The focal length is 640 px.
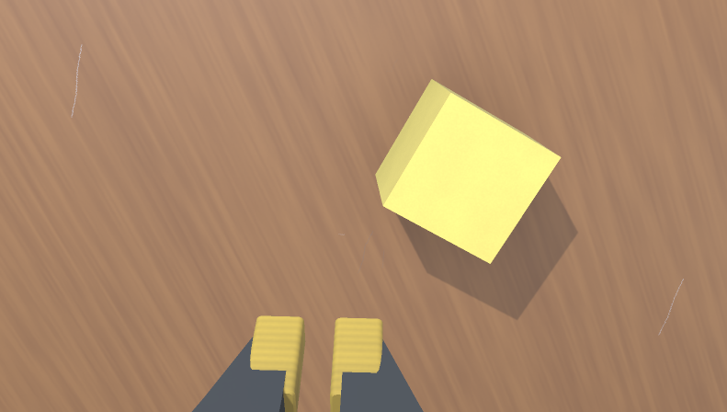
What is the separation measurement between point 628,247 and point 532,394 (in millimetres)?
89

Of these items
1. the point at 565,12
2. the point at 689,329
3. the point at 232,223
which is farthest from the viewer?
the point at 689,329

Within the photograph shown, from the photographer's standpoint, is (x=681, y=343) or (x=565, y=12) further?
(x=681, y=343)

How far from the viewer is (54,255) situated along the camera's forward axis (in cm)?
29.6

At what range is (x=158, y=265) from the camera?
0.299 metres

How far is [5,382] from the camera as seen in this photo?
12.34 inches

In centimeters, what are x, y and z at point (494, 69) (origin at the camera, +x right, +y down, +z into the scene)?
(5.7, -5.9, 27.9)

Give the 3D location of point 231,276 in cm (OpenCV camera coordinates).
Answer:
(-6.2, 3.3, 30.2)

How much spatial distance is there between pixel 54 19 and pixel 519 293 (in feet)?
0.789

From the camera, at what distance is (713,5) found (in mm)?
275

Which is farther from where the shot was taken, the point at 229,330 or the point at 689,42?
the point at 229,330

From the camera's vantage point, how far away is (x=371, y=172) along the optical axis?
0.953 feet

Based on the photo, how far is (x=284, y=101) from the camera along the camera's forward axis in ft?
0.917

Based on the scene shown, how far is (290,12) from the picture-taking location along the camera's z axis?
10.59 inches

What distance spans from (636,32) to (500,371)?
17.2cm

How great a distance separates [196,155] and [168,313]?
7.9 cm

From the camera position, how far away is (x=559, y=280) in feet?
1.017

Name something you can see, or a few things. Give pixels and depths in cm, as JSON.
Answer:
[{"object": "cube", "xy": [462, 172], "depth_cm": 24.1}]
